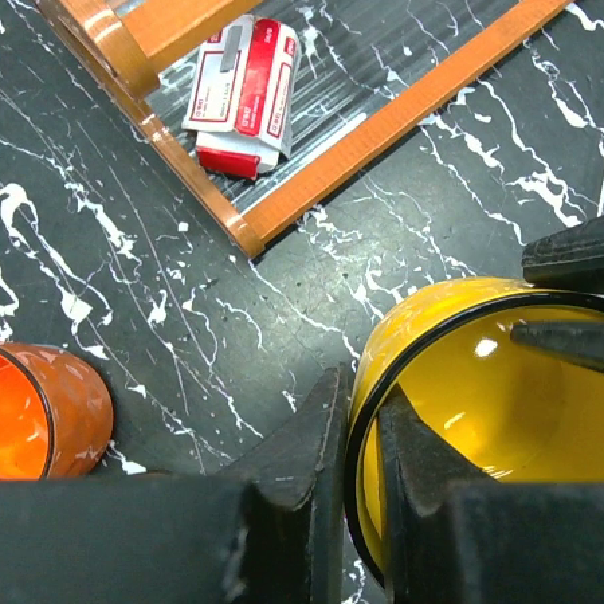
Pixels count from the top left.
Prompt: If this photo were cut into a left photo and a right photo, which one, right or left, would the yellow cup located at (530, 415) mostly be missing from?
Response: left

Prompt: Is `depth(the orange-red cup located at (6, 401)) - depth(the yellow cup located at (530, 415))` positive or negative?
Response: positive

Prompt: With pixel x growing to the right, is the x of the yellow cup located at (530, 415) minus the x of the orange-red cup located at (6, 401) positive or negative?
Response: positive

Prompt: In 'the orange-red cup located at (6, 401) is ___ the camera than the yellow cup located at (530, 415)', which phrase, closer to or farther from, would make the sentence right?
Response: farther from

